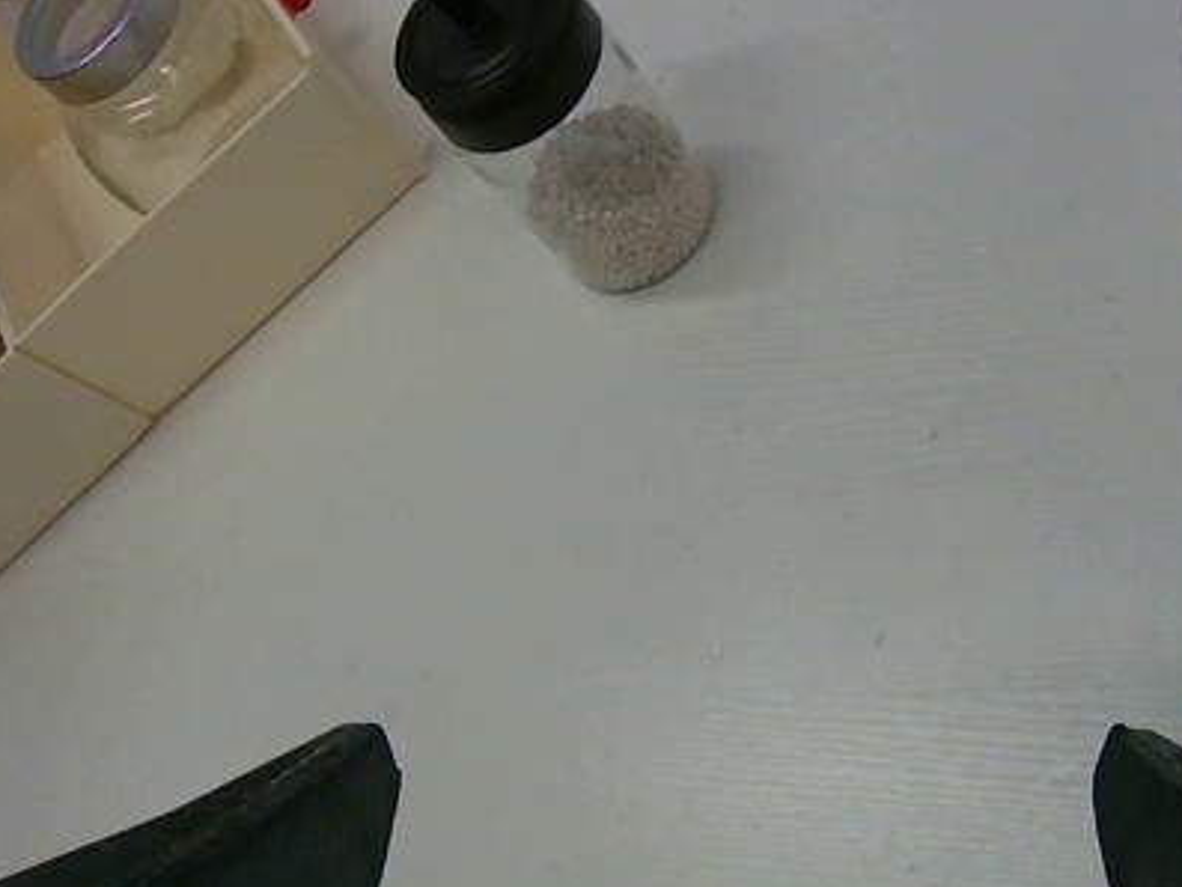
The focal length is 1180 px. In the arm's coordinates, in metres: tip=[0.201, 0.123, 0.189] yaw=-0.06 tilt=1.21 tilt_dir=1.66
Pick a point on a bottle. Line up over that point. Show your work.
Bottle: at (513, 63)
Going straight down, the gripper lands at: (1017, 874)
Offset right in the picture ≈ -0.109 m
Offset up in the picture ≈ 0.226 m
Picture right, in the arm's axes = (cos(yaw), sin(yaw)) = (cos(-0.06), sin(-0.06)) = (0.998, -0.060)
Picture up, in the arm's axes = (-sin(yaw), cos(yaw)) = (0.060, 0.998)
Move = offset right × picture right + offset up × picture up = -0.109 × (0.998, -0.060) + 0.226 × (0.060, 0.998) = (-0.095, 0.232) m
New position = tip + move = (0.201, 0.123) + (-0.095, 0.232) = (0.106, 0.355) m
Length of the move = √((-0.095)² + 0.232²) = 0.251 m
Lined up to begin with (within 0.02 m)? 0.251 ≥ 0.02, so no
